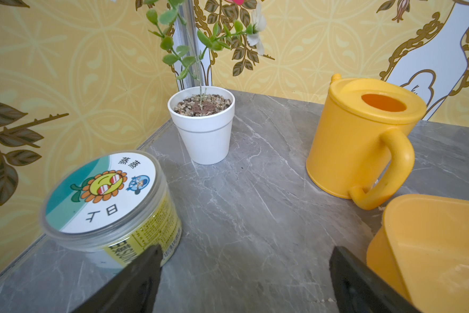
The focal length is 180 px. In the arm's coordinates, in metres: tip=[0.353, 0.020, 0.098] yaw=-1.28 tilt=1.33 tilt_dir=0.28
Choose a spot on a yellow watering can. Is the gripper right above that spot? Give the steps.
Yellow watering can: at (372, 112)
Going straight down, the gripper lands at: (242, 302)
Offset right in the image ≈ 0.120 m
Offset up in the image ≈ 0.108 m
Image right, in the arm's axes = (cos(yaw), sin(yaw)) = (cos(-1.28), sin(-1.28)) = (0.287, -0.958)
Image up, in the arm's axes = (-sin(yaw), cos(yaw)) = (0.958, 0.287)
Move = offset right · image right + offset up · image up = 0.120 · (0.287, -0.958) + 0.108 · (0.958, 0.287) = (0.138, -0.084) m
Goal = tip + move = (0.353, 0.020) + (0.138, -0.084) = (0.491, -0.064) m
Distance to move = √(0.138² + (-0.084)²) = 0.162 m
Lined up (within 0.02 m)? 0.162 ≥ 0.02, so no
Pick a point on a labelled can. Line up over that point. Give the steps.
Labelled can: at (108, 213)
Going straight down, the gripper lands at: (242, 302)
Offset right in the image ≈ -0.090 m
Offset up in the image ≈ 0.029 m
Image right, in the arm's axes = (cos(yaw), sin(yaw)) = (cos(-1.28), sin(-1.28)) = (0.287, -0.958)
Image up, in the arm's axes = (-sin(yaw), cos(yaw)) = (0.958, 0.287)
Move = offset right · image right + offset up · image up = -0.090 · (0.287, -0.958) + 0.029 · (0.958, 0.287) = (0.002, 0.095) m
Goal = tip + move = (0.353, 0.020) + (0.002, 0.095) = (0.355, 0.115) m
Distance to move = √(0.002² + 0.095²) = 0.095 m
Lined up before moving (within 0.02 m)? 0.095 ≥ 0.02, so no
